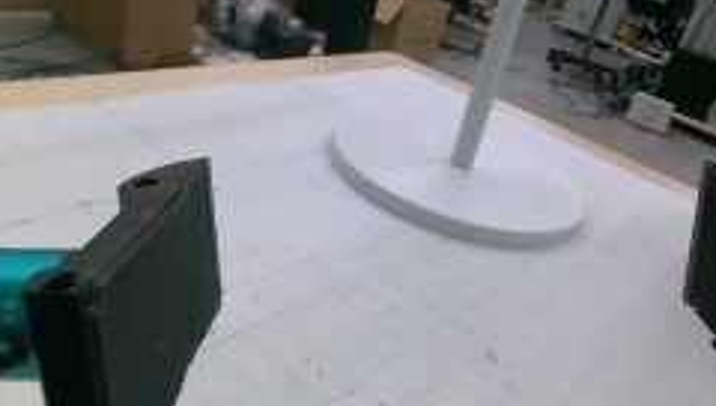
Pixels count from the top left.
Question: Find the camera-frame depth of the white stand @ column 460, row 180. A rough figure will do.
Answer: Approximately 49 centimetres.

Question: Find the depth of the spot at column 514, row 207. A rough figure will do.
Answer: Approximately 47 centimetres.

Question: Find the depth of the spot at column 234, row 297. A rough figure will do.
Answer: Approximately 33 centimetres.

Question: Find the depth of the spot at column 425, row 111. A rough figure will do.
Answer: Approximately 65 centimetres.

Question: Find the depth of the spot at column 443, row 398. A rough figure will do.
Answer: Approximately 30 centimetres.

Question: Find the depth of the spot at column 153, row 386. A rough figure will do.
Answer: Approximately 8 centimetres.

